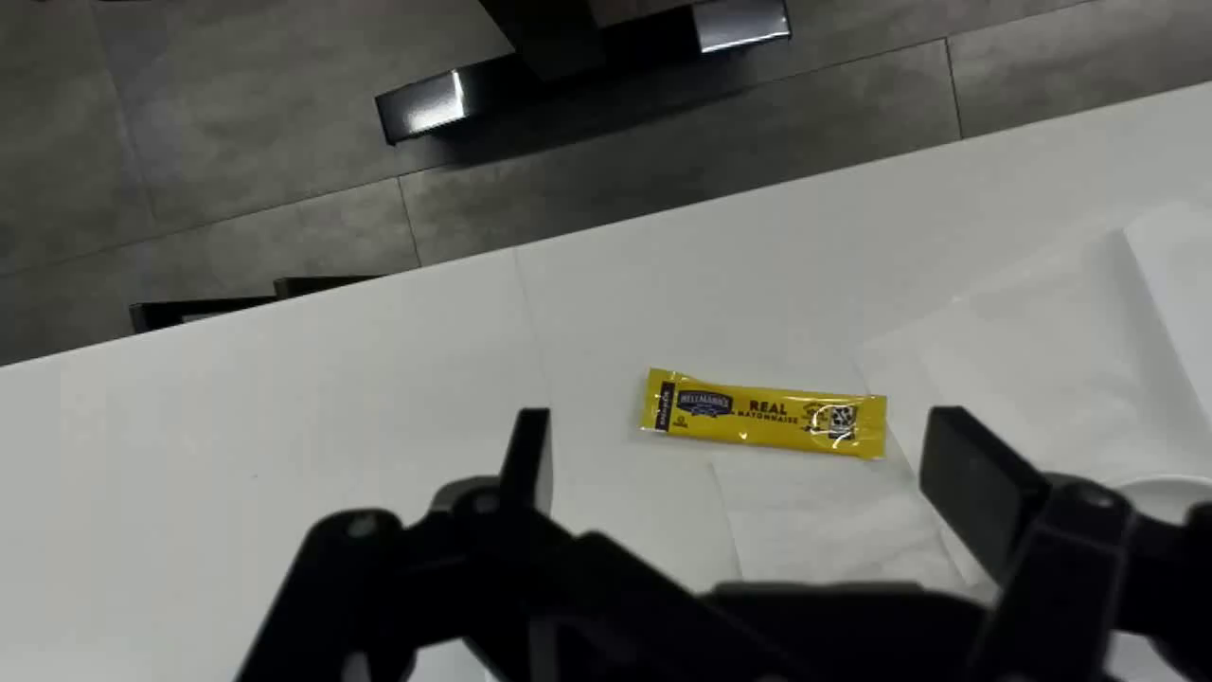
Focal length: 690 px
What length does the yellow mayonnaise packet have in centimetres? Just the number.

10.9

How distant is the yellow mayonnaise packet at (765, 415) from the desk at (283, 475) in centimetres? Just the number.

23.8

From this photo, how wide is the yellow mayonnaise packet in centimetres? Just the number.

2.7

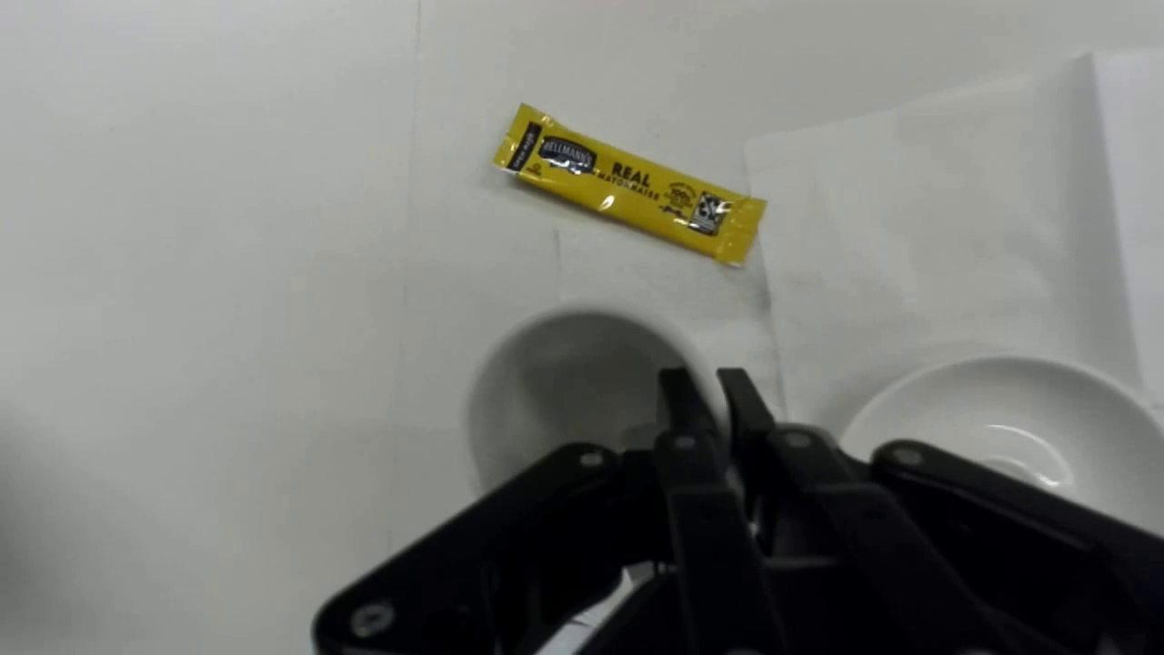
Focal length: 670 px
How distant is the yellow mayonnaise packet at (632, 187) from the white coffee cup at (572, 382) in centimetres? Just the number.

9.7

